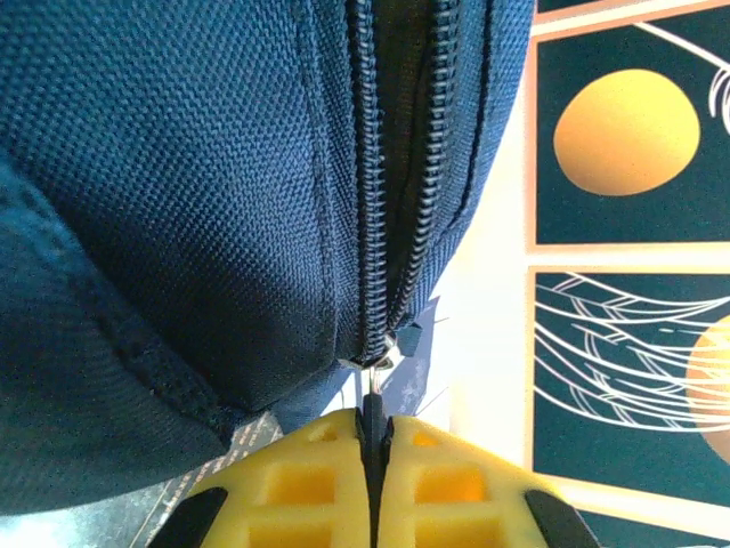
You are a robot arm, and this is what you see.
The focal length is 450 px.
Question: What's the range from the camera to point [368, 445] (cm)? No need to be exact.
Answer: Somewhere near 8cm.

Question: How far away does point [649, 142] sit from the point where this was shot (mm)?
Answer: The camera is 625mm from point [649, 142].

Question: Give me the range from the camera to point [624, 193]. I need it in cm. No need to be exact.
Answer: Somewhere near 64cm.

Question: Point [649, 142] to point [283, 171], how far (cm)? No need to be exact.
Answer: Close to 71cm.

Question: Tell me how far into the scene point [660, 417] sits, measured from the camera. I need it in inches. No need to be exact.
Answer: Maybe 24in.

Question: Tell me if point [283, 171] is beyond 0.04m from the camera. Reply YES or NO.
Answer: YES

